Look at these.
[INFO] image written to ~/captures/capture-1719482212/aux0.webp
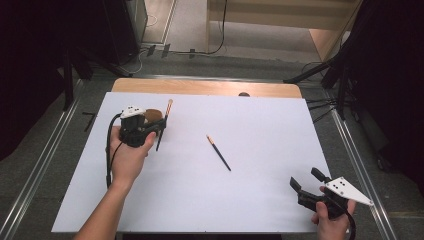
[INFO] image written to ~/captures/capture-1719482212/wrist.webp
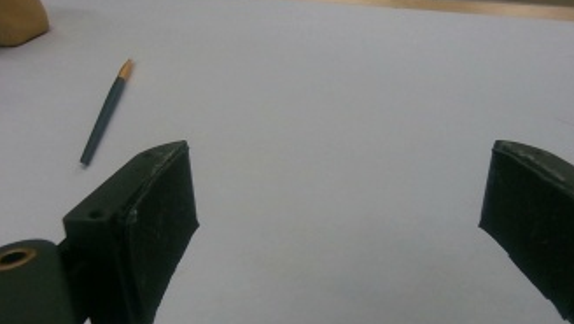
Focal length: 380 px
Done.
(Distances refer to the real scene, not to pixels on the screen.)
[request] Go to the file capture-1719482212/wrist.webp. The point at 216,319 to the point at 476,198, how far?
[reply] Roughly 143 millimetres.
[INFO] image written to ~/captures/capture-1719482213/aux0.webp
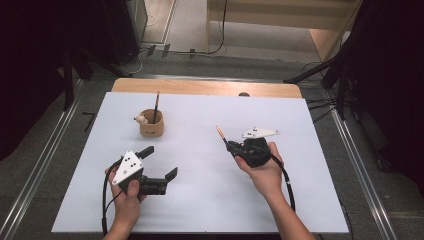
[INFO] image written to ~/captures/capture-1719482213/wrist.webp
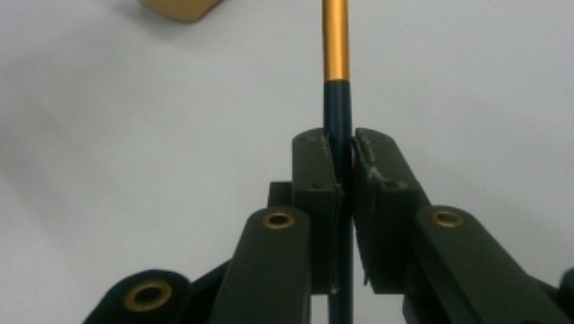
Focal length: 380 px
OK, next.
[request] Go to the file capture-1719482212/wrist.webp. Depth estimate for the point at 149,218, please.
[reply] Roughly 80 millimetres.
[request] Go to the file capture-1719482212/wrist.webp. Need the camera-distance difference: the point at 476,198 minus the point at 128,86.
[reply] Roughly -137 millimetres.
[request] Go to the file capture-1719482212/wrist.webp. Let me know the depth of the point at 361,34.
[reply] Roughly 367 millimetres.
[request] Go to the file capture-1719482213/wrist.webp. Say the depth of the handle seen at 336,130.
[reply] Roughly 93 millimetres.
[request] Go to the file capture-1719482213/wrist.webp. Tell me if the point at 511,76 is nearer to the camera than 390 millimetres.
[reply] Yes.
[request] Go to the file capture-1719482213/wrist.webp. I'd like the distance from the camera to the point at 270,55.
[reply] Roughly 266 millimetres.
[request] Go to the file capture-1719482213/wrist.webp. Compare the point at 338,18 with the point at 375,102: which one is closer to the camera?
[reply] The point at 338,18.
